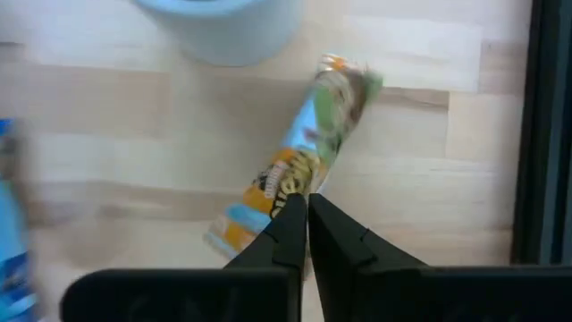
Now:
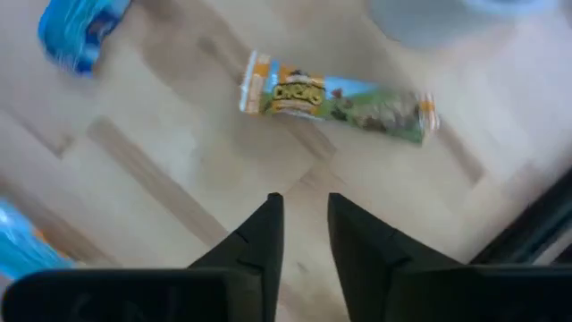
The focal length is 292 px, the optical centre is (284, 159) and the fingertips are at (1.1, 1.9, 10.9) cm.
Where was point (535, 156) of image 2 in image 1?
[485, 35]
